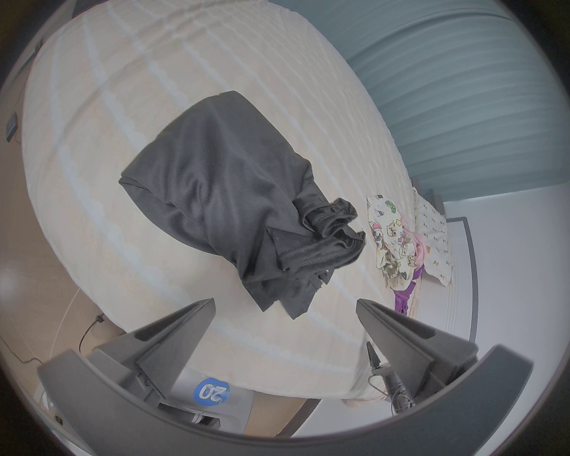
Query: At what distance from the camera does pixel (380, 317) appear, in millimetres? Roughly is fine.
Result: 63 millimetres.
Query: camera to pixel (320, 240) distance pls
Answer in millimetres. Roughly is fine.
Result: 165 millimetres.
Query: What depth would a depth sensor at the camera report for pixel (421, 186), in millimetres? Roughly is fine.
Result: 1295 millimetres.
